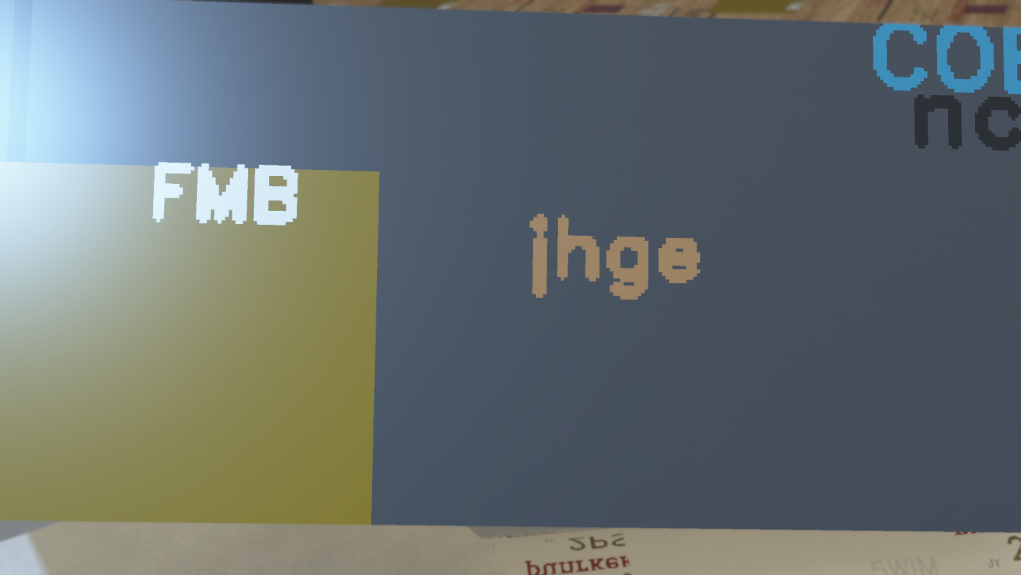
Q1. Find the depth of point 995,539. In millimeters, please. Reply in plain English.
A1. It's 295 mm away.

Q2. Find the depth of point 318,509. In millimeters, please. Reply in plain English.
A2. It's 168 mm away.

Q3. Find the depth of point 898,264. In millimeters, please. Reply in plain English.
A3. It's 175 mm away.

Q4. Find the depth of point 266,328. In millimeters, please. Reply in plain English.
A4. It's 170 mm away.

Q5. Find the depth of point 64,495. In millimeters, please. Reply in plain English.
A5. It's 167 mm away.

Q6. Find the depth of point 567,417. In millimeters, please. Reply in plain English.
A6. It's 171 mm away.

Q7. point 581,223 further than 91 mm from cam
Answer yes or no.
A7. Yes.

